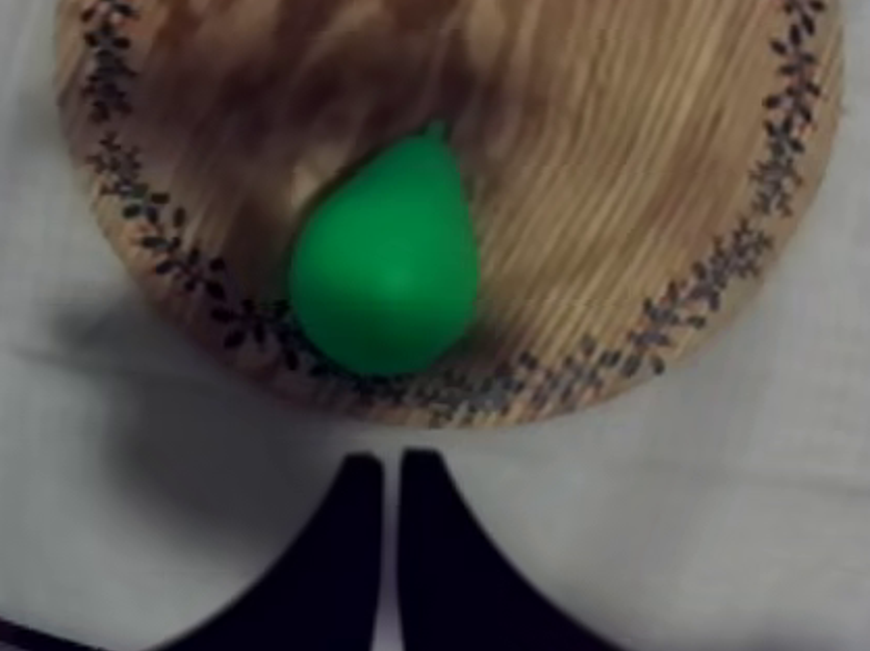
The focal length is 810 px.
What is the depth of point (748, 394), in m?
0.30
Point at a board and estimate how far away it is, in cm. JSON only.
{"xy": [617, 75], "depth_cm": 28.6}
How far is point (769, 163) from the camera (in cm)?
28.3
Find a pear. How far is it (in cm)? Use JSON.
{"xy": [386, 269], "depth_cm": 24.3}
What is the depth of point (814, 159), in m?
0.28
